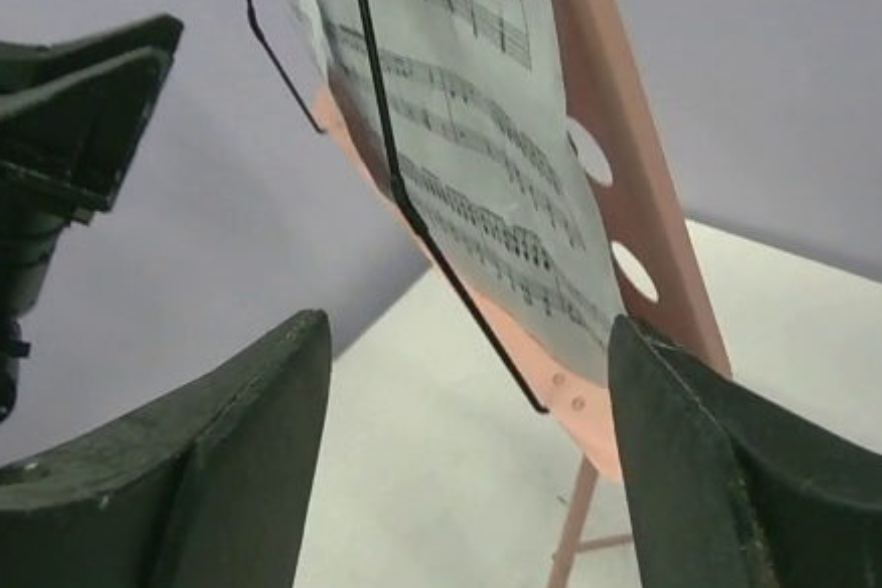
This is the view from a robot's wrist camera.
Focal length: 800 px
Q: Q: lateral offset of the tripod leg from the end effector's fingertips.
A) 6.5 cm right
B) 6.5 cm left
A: A
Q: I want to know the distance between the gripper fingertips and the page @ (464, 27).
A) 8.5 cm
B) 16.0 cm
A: A
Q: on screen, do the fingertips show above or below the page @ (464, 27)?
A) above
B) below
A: B
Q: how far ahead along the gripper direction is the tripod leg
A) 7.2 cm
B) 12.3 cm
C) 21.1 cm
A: B
